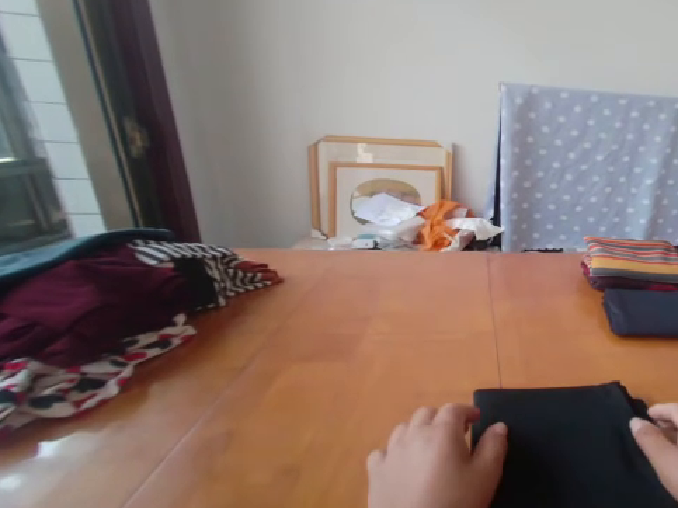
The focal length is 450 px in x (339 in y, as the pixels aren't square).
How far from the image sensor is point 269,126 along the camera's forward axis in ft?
5.75

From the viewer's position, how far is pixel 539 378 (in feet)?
1.71

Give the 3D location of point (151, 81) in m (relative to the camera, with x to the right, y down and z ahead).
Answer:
(-0.469, -0.646, 1.560)

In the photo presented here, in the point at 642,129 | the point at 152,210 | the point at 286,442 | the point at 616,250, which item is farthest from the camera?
the point at 152,210

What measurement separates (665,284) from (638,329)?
19.1cm

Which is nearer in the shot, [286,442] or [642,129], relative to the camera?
[286,442]

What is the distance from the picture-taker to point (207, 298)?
856 millimetres

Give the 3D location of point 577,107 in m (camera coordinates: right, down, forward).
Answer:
(0.695, -0.617, 1.223)

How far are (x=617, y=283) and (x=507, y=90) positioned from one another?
891 millimetres

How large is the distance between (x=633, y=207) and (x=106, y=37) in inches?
62.98

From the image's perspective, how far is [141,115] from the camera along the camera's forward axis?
1585mm

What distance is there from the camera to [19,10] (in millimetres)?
1493

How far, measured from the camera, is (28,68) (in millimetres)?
1606

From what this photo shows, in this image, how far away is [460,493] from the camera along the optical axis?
12.69 inches

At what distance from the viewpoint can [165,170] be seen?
172.1 cm

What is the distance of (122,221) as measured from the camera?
5.929 ft

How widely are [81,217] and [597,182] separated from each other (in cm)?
164.9

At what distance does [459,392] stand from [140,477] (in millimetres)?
281

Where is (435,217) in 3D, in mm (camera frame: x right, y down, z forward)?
(302, -163, 1535)

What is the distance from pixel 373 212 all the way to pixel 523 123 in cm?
70.8

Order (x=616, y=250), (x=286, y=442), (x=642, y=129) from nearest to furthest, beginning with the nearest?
(x=286, y=442)
(x=616, y=250)
(x=642, y=129)

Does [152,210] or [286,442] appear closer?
[286,442]
